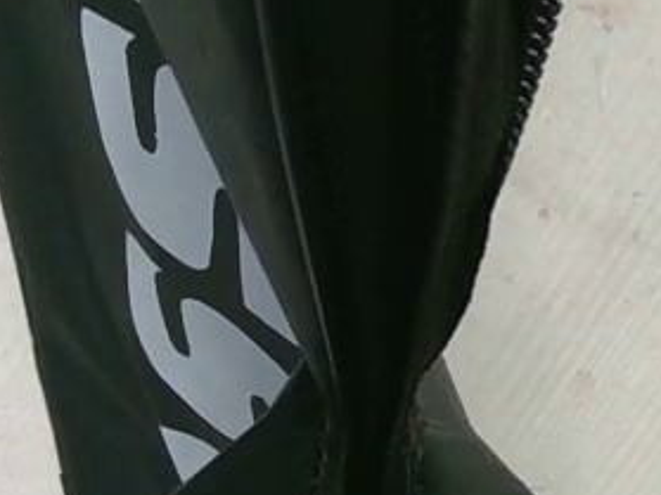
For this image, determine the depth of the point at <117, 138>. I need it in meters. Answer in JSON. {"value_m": 0.236}
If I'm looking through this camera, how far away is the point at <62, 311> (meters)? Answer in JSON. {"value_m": 0.254}
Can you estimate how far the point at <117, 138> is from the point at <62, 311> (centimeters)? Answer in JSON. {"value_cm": 4.7}
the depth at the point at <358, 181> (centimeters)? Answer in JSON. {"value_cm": 10.2}
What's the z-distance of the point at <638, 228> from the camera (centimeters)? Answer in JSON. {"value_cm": 26.7}
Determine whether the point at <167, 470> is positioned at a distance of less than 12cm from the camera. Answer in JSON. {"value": false}
